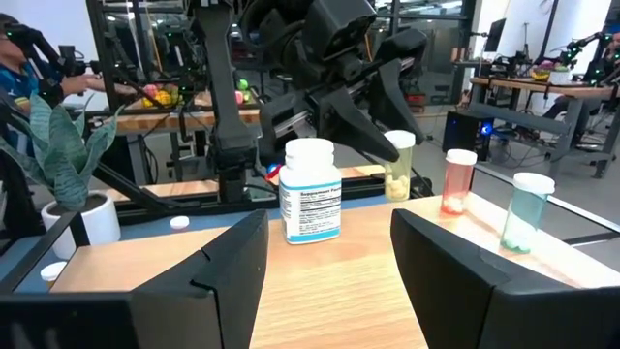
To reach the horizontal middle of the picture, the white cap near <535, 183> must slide left.
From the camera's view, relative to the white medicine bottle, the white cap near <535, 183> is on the right.
